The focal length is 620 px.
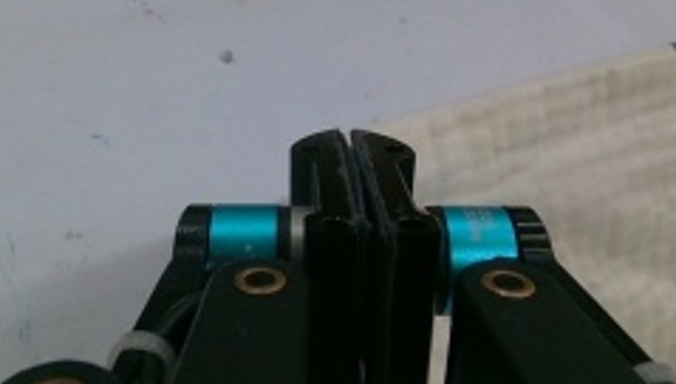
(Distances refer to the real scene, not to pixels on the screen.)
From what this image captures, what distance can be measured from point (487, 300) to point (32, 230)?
0.460ft

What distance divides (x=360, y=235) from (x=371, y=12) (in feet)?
0.66

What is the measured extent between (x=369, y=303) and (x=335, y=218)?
13mm

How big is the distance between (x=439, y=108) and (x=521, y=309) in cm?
17.5

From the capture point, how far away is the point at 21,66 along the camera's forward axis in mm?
195

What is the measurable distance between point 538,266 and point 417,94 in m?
0.17

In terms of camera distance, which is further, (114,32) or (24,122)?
(114,32)

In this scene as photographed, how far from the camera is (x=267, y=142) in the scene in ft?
0.68

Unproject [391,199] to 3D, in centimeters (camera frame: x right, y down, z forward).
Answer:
(0.7, 0.1, 8.8)

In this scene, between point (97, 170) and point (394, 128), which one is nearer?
point (97, 170)

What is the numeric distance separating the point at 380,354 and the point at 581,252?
15.5 cm

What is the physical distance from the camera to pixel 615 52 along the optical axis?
30.1 centimetres

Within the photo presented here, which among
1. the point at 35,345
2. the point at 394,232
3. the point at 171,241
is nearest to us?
the point at 394,232

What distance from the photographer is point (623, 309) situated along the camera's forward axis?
21.4 centimetres

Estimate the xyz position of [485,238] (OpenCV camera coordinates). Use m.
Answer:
(0.020, 0.006, 0.086)

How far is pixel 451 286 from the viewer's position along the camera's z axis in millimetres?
85

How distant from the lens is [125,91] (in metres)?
0.20

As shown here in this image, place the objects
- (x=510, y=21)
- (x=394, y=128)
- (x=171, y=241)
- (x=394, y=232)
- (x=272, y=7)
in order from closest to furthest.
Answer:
(x=394, y=232) → (x=171, y=241) → (x=394, y=128) → (x=272, y=7) → (x=510, y=21)

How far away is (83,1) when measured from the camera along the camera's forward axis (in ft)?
0.72

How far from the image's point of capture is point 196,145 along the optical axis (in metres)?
0.20

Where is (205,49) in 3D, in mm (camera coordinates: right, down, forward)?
(-50, -53, 224)

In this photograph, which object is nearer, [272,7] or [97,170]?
[97,170]

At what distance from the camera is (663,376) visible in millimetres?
66
